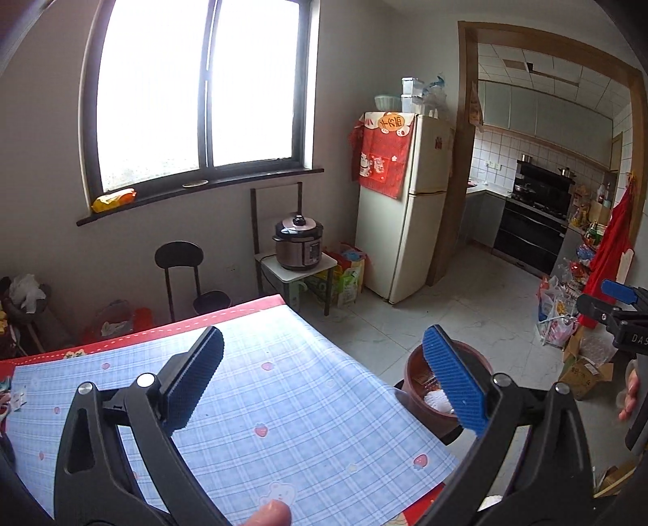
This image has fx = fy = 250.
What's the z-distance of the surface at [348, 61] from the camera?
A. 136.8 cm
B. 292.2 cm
A.
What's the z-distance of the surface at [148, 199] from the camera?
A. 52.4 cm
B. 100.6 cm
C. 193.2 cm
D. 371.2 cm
B.
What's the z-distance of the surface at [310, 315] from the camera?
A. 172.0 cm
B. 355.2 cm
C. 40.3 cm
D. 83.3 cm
A.
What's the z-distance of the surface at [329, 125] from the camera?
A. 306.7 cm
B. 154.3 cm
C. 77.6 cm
B.
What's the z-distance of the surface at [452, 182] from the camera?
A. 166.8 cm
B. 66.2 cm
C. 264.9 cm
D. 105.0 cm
A.
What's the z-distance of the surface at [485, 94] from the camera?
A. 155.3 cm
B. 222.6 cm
B.
